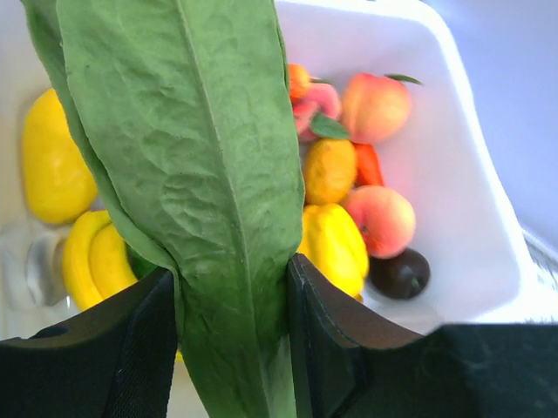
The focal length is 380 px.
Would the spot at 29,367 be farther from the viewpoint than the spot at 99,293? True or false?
false
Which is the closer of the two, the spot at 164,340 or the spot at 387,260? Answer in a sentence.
Between the spot at 164,340 and the spot at 387,260, the one that comes first in depth is the spot at 164,340.
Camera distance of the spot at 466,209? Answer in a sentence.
Measured from the camera, the spot at 466,209 is 38.5 cm away.
